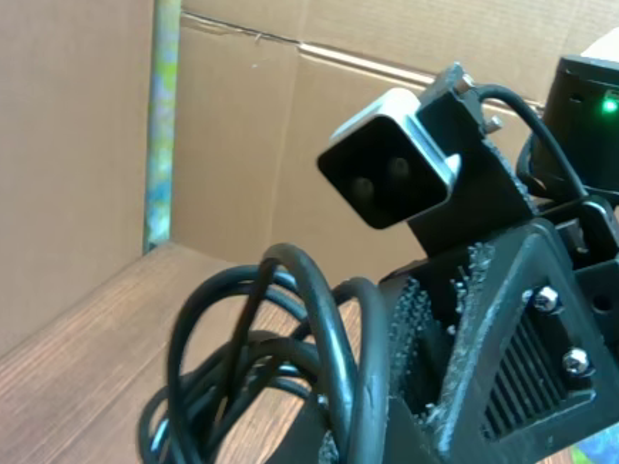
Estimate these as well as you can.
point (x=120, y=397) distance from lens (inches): 25.4
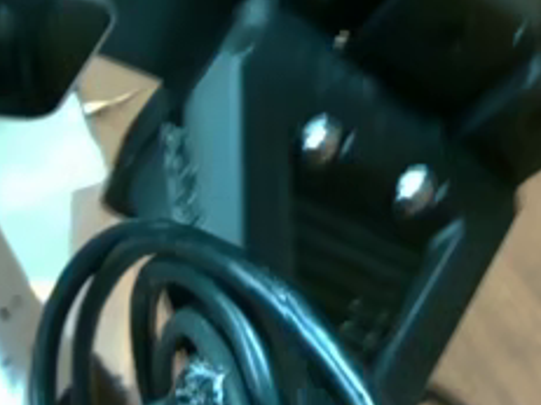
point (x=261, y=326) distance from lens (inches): 4.2
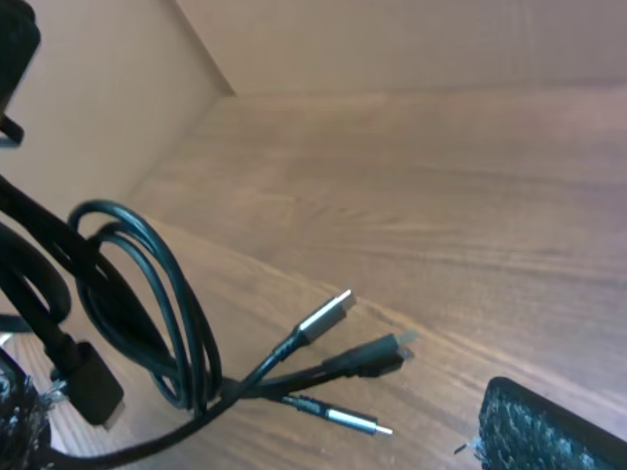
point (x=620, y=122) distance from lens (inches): 21.1
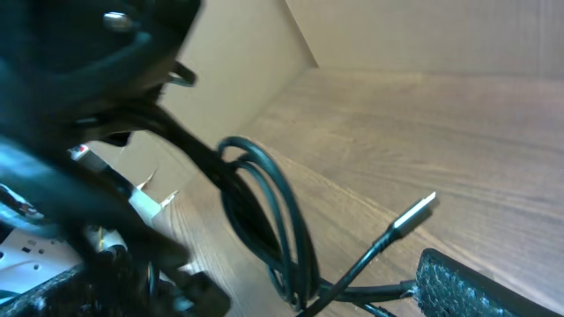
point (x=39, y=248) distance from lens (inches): 13.0
